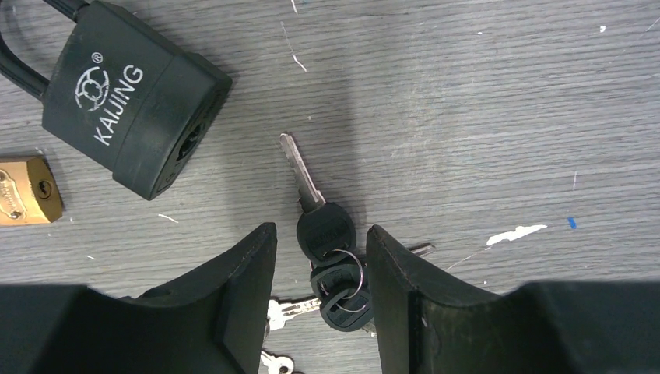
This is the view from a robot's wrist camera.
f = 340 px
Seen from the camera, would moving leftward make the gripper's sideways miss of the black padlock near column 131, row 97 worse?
no
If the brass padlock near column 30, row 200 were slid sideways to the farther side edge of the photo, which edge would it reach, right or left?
right
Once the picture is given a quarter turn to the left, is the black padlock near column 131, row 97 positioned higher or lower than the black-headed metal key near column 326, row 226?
lower
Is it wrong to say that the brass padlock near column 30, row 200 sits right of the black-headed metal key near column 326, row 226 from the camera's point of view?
yes
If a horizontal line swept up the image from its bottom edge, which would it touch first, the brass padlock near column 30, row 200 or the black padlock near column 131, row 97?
the brass padlock
